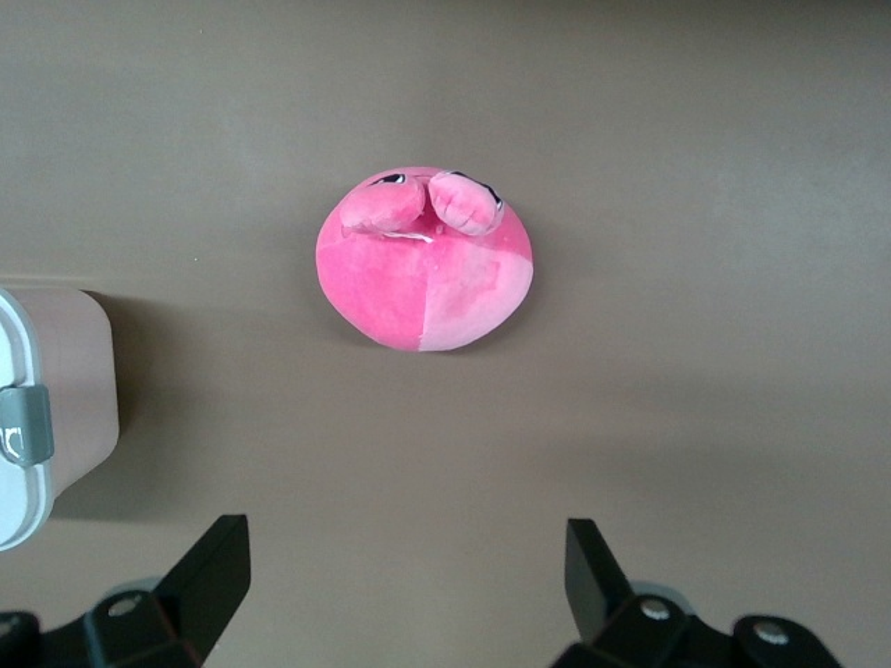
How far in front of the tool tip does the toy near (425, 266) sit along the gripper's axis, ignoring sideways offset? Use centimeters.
25.4
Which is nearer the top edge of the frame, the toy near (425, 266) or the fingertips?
The toy near (425, 266)
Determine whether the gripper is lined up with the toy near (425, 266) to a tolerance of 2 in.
No
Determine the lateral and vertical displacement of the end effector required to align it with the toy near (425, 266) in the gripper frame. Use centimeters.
0.5 to the left; 8.3 up
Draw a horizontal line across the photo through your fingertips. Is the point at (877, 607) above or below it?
Below
